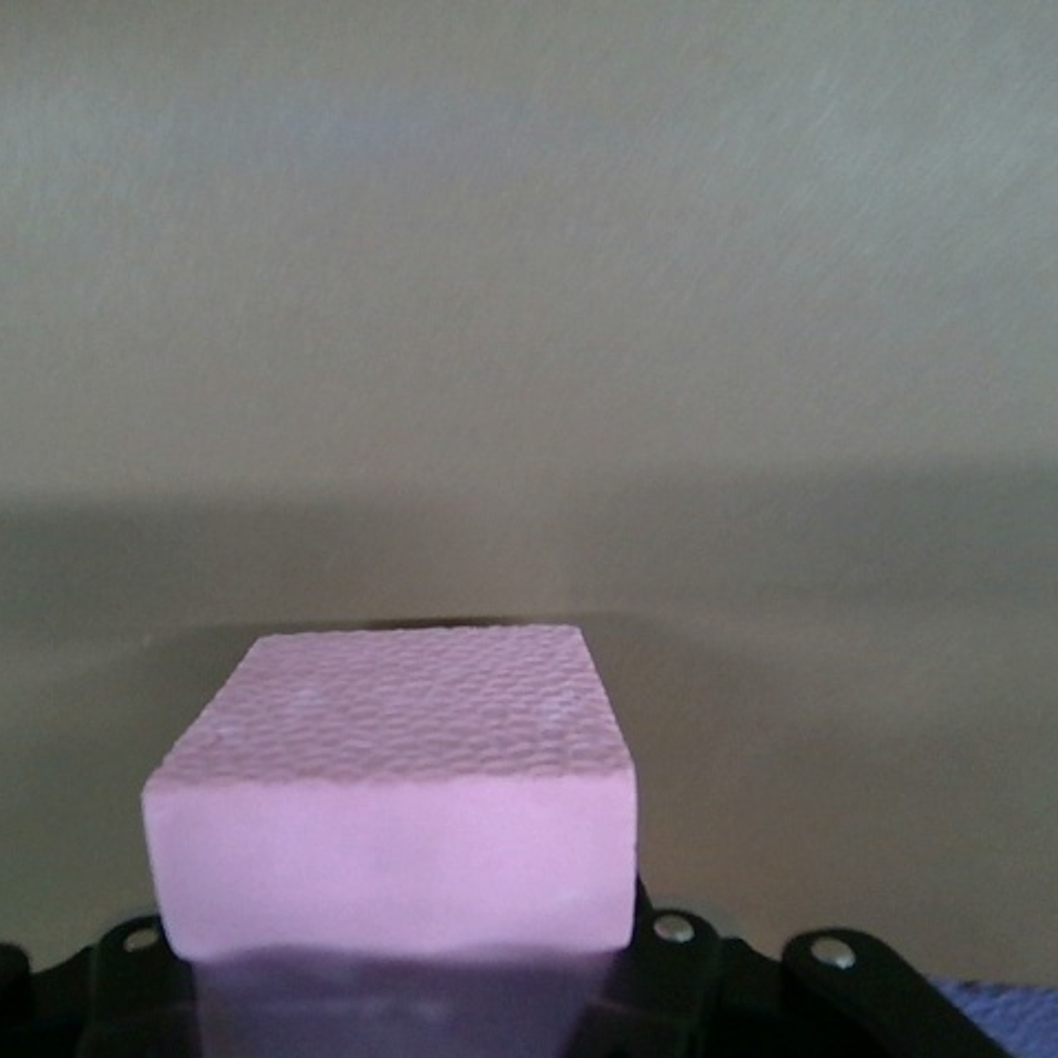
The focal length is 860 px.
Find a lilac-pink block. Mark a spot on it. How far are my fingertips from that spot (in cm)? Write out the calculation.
Where the fingertips would meet: pixel (429, 843), depth ~ 16.4 cm
Lilac-pink block: pixel (419, 792), depth ~ 9.9 cm
Ahead = object depth - fingertip depth = 9.9 - 16.4 = -6.5 cm
Right of the fingertips ~ 0.3 cm
Down from the fingertips ~ -3.0 cm
Distance = sqrt(ahead**2 + right**2 + down**2) = sqrt((-6.5)**2 + 0.3**2 + (-3.0)**2) = 7.2 cm
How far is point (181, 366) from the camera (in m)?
0.185
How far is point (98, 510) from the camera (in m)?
0.193
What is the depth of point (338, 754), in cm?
10.7
